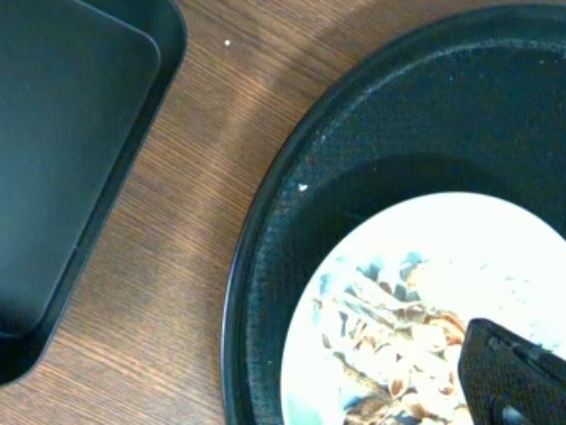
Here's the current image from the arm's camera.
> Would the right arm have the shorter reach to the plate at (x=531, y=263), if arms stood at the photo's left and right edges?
Yes
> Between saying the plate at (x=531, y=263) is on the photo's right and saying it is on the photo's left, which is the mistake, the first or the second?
The second
